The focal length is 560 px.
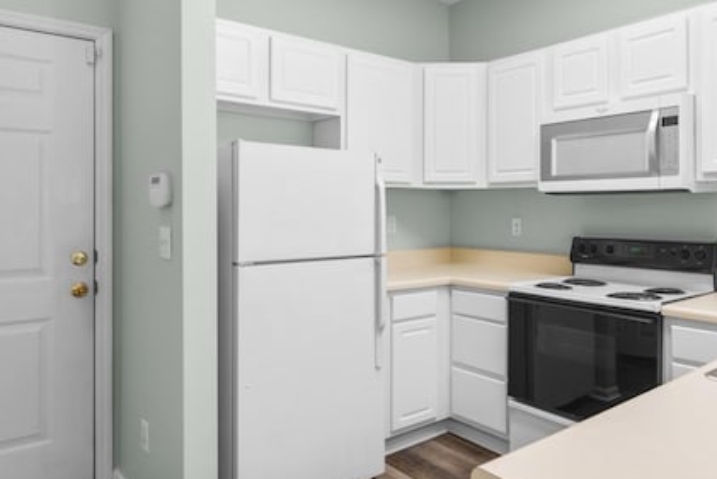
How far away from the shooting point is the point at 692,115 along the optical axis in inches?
92.8

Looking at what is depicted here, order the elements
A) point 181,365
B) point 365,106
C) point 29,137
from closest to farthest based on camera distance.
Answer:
point 181,365 → point 29,137 → point 365,106

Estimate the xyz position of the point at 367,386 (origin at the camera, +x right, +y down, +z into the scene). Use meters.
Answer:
(0.05, 0.67, 2.64)

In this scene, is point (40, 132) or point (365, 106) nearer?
point (40, 132)

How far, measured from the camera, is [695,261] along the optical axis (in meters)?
2.58

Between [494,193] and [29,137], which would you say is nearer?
[29,137]

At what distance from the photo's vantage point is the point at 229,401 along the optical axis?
7.59ft

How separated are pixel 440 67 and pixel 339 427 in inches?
85.5

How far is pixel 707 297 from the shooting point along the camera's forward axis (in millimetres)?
2379

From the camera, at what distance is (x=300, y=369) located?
242 cm

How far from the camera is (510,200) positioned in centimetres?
362

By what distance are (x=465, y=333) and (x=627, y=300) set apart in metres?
0.97

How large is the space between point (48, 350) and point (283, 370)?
1069mm

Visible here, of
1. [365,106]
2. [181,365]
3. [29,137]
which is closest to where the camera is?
[181,365]

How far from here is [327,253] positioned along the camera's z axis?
248 centimetres

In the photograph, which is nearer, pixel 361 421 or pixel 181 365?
pixel 181 365

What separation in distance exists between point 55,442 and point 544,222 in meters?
2.76

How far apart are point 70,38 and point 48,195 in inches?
27.7

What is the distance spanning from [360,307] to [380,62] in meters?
1.55

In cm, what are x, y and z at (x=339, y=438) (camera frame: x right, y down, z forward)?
(-7, 87, 256)

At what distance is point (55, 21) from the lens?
2.53 m

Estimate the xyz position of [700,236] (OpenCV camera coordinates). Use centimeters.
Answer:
(169, -1, 266)

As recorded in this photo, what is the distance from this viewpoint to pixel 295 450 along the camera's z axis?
7.96 feet
